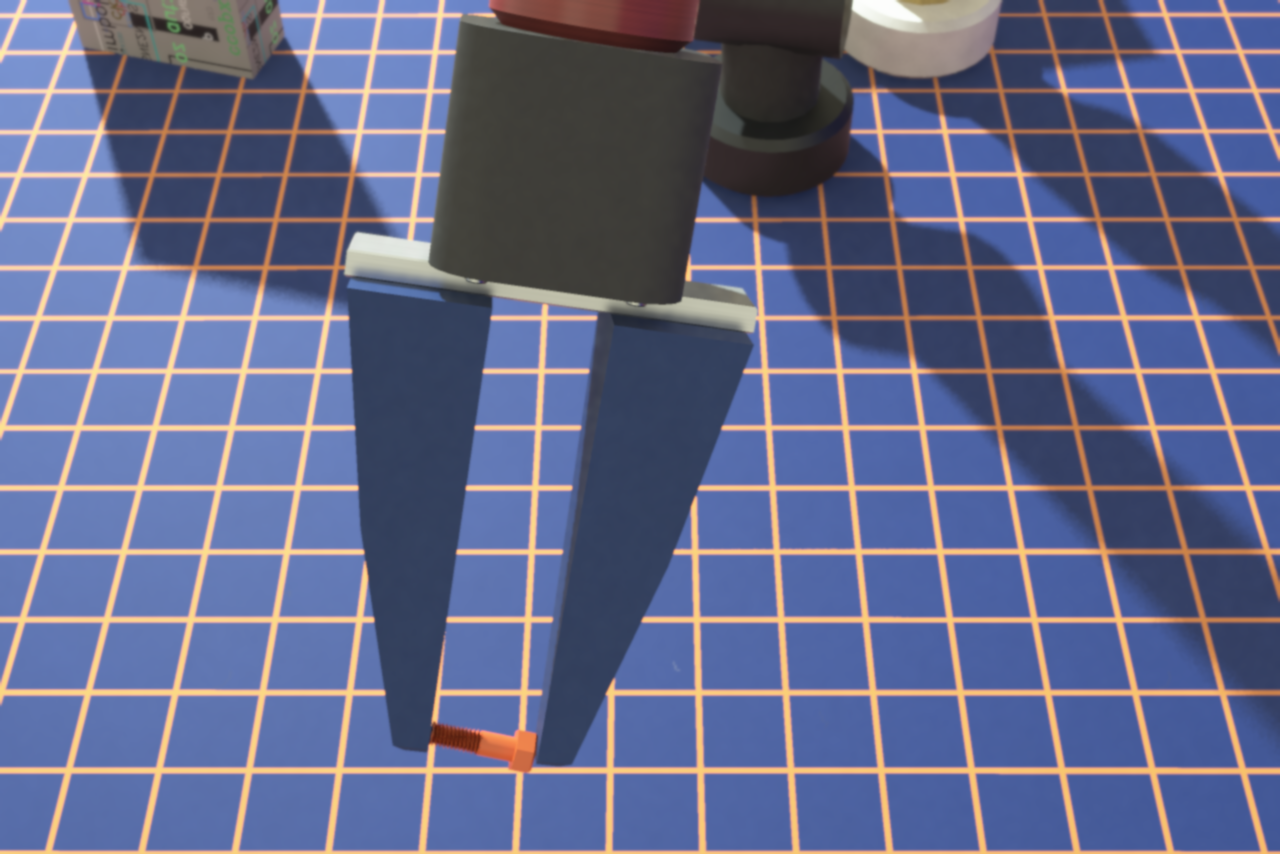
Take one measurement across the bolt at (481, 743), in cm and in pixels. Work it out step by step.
True size ≈ 2.5 cm
Endpoints: (430, 733), (535, 754)
Size in the image = √((535 − 430)² + (754 − 733)²) = 107 px
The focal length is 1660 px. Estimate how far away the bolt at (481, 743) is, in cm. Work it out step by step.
Depth = focal length × true size / size in the image = 1660 × 2.5 / 107 = 38.8 cm
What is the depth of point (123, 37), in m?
0.87
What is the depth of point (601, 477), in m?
0.36
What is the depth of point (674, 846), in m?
0.58
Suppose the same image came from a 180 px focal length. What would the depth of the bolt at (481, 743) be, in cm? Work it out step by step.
Depth = focal length × true size / size in the image = 180 × 2.5 / 107 = 4.2 cm
